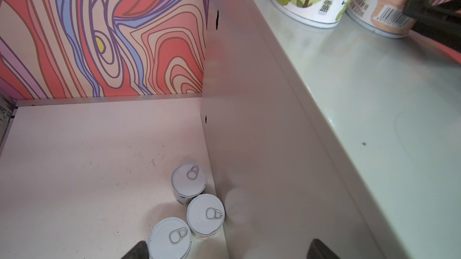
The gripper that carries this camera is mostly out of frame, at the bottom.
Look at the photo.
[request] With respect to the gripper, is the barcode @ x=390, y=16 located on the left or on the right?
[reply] Right
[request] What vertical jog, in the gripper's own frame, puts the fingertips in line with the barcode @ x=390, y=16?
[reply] 12.2 cm up
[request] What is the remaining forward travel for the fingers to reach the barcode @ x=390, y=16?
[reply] About 14.2 cm
